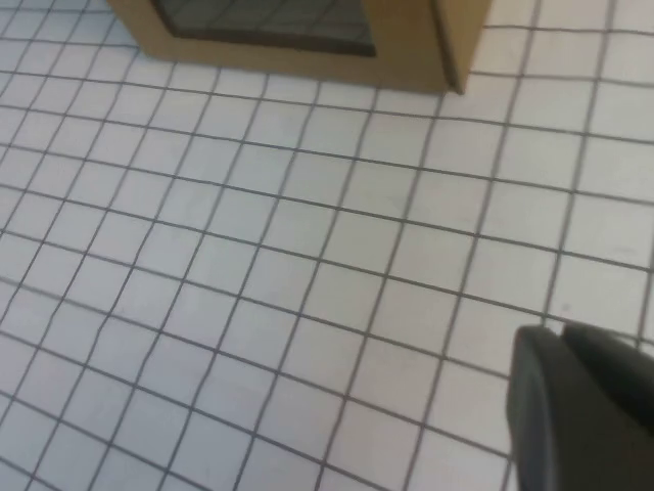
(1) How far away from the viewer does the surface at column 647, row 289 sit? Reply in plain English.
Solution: Seen from the camera, the surface at column 647, row 289 lies at a depth of 33.6 centimetres.
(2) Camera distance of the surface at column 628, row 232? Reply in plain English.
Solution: Seen from the camera, the surface at column 628, row 232 lies at a depth of 35.2 centimetres.
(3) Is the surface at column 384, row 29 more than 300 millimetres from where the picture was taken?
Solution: yes
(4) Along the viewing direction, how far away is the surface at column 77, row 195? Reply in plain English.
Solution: Looking through the camera, the surface at column 77, row 195 is about 52.4 centimetres away.
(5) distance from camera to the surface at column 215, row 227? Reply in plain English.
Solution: The depth of the surface at column 215, row 227 is 45.9 centimetres.
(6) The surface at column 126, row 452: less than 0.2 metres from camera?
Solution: no
